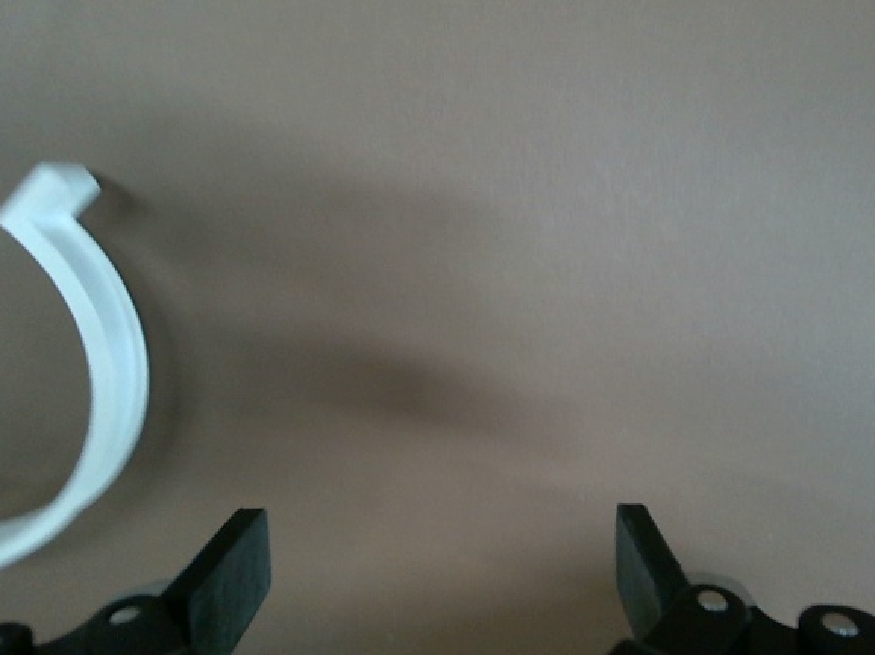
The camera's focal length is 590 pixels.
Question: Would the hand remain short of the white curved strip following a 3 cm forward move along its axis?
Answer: Yes

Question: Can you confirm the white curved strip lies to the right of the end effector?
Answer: No

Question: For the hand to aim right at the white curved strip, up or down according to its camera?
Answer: Up

